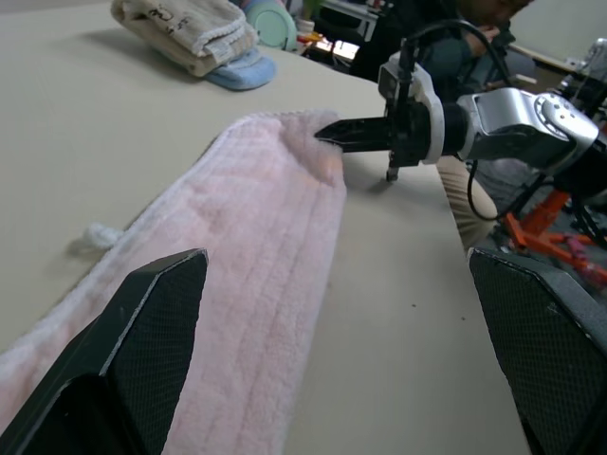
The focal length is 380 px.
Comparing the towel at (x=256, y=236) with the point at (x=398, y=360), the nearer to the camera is the point at (x=398, y=360).
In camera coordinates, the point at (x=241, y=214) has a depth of twenty-six centimetres.
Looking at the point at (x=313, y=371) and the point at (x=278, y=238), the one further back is the point at (x=278, y=238).
